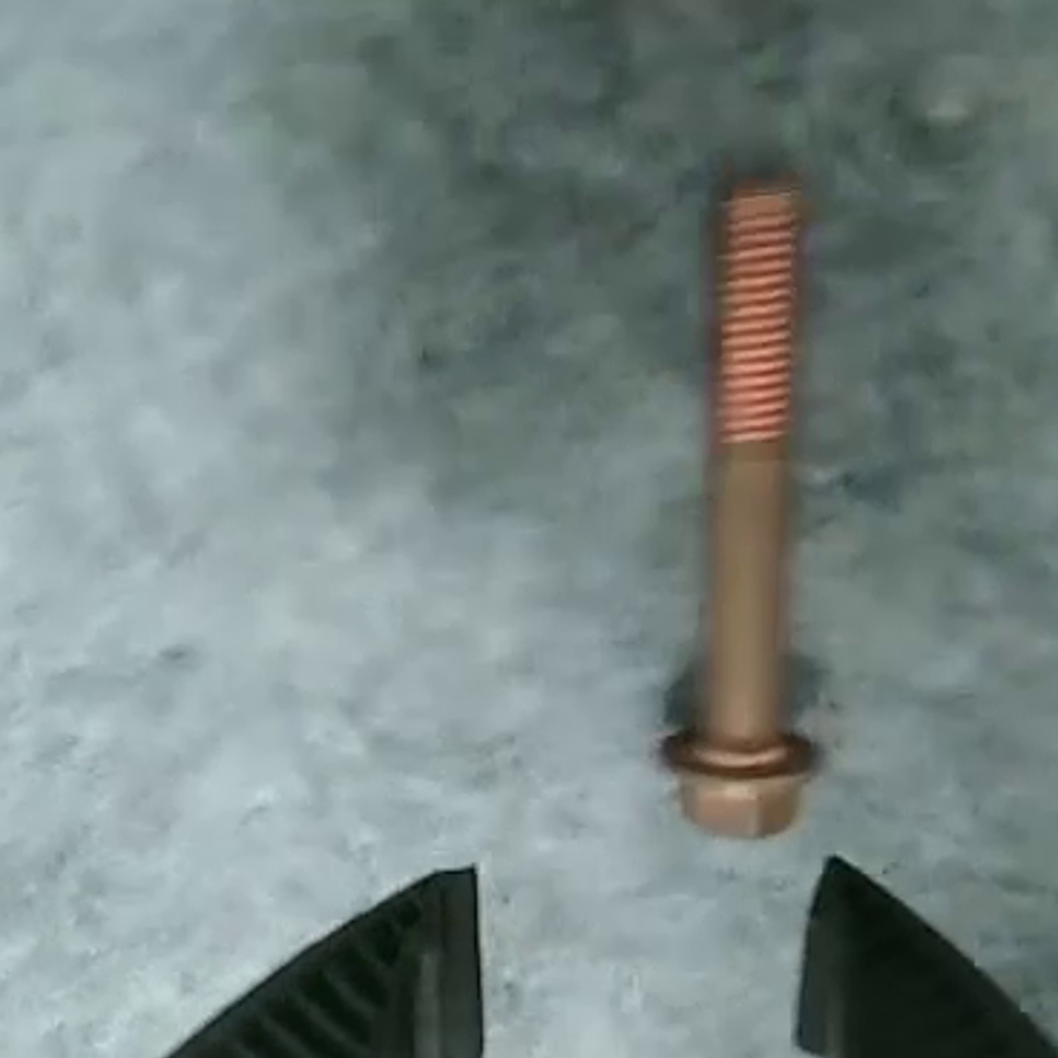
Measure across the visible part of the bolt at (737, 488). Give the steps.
Physical size ≈ 7.5 cm
Opposite edges: (737, 182), (737, 835)
Size in the image = 835 − 182 = 653 px
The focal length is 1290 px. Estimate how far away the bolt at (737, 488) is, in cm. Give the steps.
Distance from the camera = focal length × physical size / size in the image = 1290 × 7.5 / 653 = 14.8 cm
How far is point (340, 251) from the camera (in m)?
0.148
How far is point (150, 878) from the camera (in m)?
0.178
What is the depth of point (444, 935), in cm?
12.1
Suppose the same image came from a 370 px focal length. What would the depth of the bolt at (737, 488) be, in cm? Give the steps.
Distance from the camera = focal length × physical size / size in the image = 370 × 7.5 / 653 = 4.2 cm
